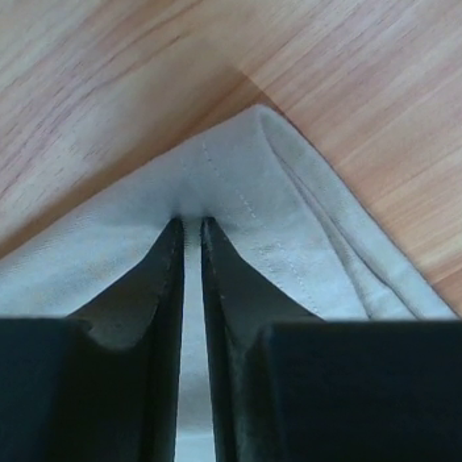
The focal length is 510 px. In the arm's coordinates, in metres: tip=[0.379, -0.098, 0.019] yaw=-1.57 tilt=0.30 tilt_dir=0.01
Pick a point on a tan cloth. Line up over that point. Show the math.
Tan cloth: pixel (250, 173)
Spot straight below the gripper: (193, 229)
Offset right in the picture: about 0.016 m
Offset up in the picture: about 0.021 m
Picture right, in the arm's axes = (cos(yaw), sin(yaw)) = (cos(-1.57), sin(-1.57)) = (0.001, -1.000)
Picture up, in the arm's axes = (-sin(yaw), cos(yaw)) = (1.000, 0.001)
Move = offset right * picture right + offset up * picture up = 0.016 * (0.001, -1.000) + 0.021 * (1.000, 0.001) = (0.021, -0.016) m
Goal = tip + move = (0.379, -0.098) + (0.021, -0.016) = (0.400, -0.114) m
Length of the move = sqrt(0.021^2 + (-0.016)^2) = 0.026 m
Lined up before moving (within 0.02 m)? 0.026 >= 0.02, so no
